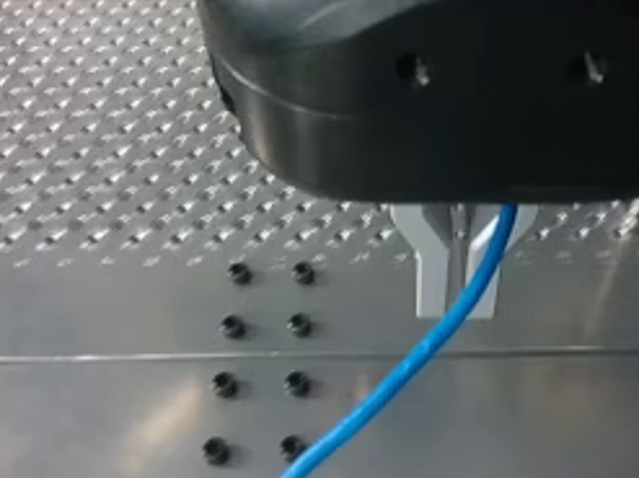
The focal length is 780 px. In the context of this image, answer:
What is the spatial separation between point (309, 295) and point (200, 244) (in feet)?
0.21

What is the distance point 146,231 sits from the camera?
0.40 m

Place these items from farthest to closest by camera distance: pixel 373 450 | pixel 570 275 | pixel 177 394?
pixel 570 275, pixel 177 394, pixel 373 450

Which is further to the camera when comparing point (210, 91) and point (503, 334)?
point (210, 91)

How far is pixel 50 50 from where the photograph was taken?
1.643 ft

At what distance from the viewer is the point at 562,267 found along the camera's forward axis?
0.37m

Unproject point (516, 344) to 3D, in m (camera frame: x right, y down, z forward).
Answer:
(0.088, 0.047, 0.343)

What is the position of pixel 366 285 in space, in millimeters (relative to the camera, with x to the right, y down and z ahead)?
(22, 22, 370)

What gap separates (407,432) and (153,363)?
11.4cm

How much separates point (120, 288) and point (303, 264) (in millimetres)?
86

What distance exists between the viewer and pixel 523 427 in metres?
0.32

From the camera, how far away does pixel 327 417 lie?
32.5 cm

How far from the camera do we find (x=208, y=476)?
0.31 meters

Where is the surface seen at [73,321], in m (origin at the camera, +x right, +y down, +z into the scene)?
(-0.109, 0.037, 0.365)

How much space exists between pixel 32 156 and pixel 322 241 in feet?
0.55

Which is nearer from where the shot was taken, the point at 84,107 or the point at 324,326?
the point at 324,326

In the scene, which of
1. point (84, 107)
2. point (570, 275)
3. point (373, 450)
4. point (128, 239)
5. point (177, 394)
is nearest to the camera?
point (373, 450)

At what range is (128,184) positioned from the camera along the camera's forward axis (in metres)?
0.42

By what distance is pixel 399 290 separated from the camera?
0.37 m

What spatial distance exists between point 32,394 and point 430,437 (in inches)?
6.58

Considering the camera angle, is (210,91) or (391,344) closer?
(391,344)

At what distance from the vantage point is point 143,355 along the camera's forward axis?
0.35 m

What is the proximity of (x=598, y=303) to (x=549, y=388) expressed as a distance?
54 mm
